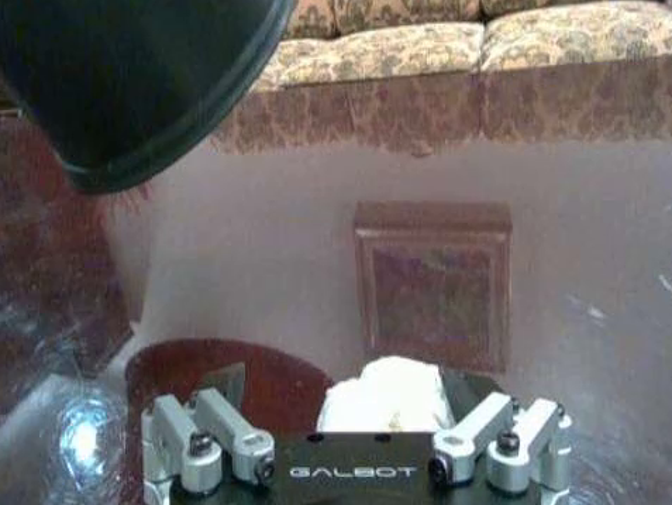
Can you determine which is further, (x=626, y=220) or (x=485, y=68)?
(x=485, y=68)

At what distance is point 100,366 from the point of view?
34.6cm

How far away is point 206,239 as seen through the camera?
0.483 metres

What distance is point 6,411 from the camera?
12.63 inches

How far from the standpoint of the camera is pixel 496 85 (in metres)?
0.745

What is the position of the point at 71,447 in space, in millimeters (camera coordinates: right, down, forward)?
(-170, 94, 287)

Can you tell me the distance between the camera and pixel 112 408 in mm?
309

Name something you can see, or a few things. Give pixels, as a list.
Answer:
- white paper ball (388, 384)

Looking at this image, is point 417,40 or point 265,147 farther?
point 417,40

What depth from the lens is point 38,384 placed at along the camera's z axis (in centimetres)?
33.8

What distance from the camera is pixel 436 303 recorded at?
35.0 centimetres

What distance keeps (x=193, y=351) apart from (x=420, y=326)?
16.9 cm

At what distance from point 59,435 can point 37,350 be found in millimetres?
104

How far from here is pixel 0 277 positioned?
1.598ft

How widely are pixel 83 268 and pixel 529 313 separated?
0.431 metres

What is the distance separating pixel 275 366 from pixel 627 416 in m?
0.210

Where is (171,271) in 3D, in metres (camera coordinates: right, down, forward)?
(-0.162, 0.014, 0.441)

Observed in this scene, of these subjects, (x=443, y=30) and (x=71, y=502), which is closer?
(x=71, y=502)
